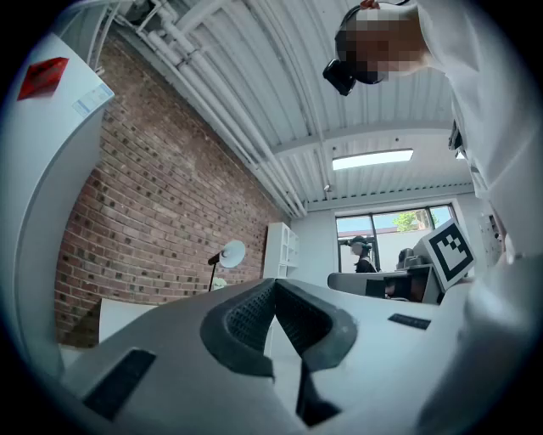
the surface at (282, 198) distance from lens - 101.6 in
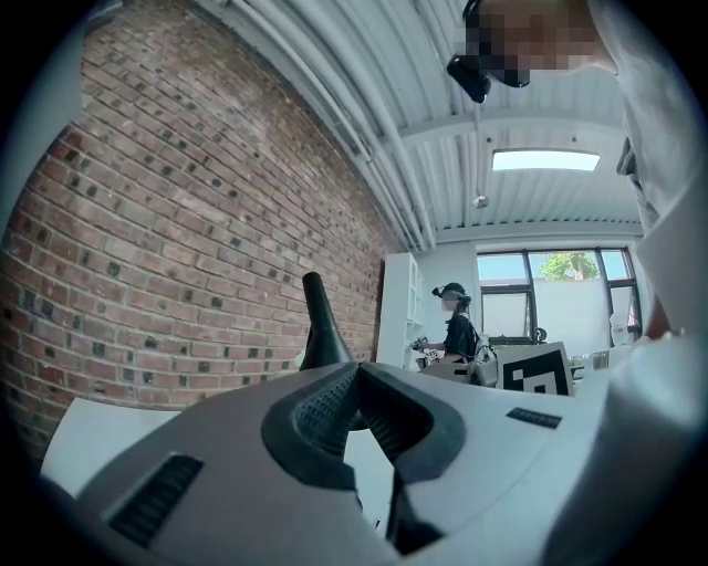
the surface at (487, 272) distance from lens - 94.3 in
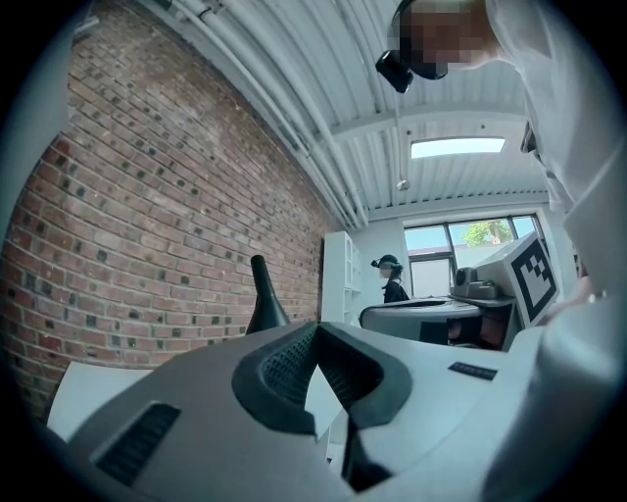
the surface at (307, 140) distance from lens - 49.2 in
